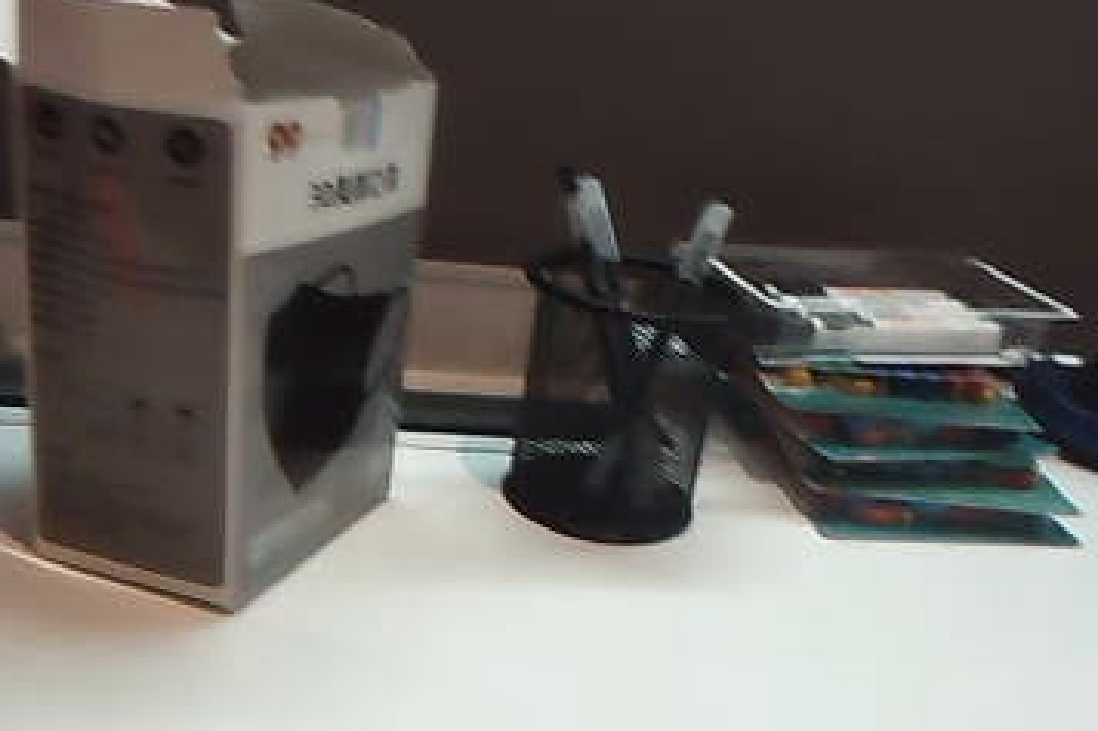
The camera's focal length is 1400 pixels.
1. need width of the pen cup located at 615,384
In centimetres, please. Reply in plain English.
The real width of the pen cup located at 615,384 is roughly 7.6 cm.
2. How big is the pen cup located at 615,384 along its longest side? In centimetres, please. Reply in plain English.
At full length, the pen cup located at 615,384 measures close to 12.0 cm.
